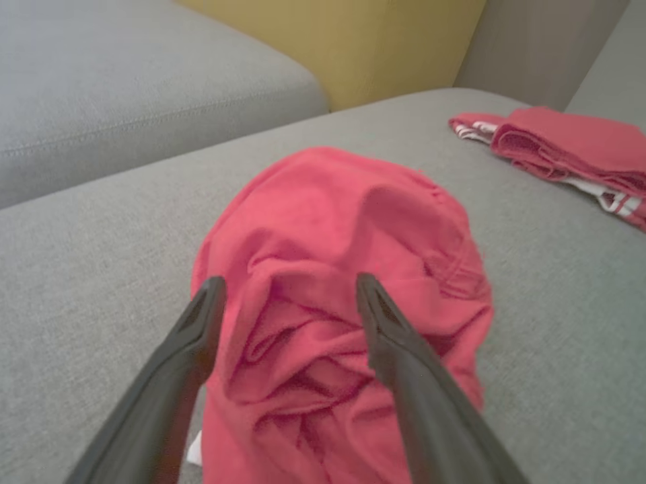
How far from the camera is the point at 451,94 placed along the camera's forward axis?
1.710ft

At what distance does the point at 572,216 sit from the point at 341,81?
19.12 inches

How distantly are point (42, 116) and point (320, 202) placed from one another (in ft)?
1.432

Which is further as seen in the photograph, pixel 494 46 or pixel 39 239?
pixel 494 46

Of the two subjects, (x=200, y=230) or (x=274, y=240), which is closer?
(x=274, y=240)

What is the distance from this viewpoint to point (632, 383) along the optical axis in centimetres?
18.0

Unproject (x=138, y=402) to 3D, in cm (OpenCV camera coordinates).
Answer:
(-3.6, 3.2, 5.9)

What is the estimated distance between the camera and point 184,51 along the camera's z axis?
0.529 metres

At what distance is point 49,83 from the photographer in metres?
0.402

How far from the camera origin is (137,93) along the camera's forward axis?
429 millimetres

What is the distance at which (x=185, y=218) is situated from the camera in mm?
218

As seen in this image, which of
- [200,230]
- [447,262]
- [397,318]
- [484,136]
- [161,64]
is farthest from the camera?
[161,64]

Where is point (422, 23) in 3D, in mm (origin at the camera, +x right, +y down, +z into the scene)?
(171, -378, 592)

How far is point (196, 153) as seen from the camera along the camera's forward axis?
0.302 meters

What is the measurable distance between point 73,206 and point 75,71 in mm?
342

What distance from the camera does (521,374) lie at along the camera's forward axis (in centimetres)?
17.0

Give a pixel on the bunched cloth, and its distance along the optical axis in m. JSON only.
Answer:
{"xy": [342, 222], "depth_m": 0.121}

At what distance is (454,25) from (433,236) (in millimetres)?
684
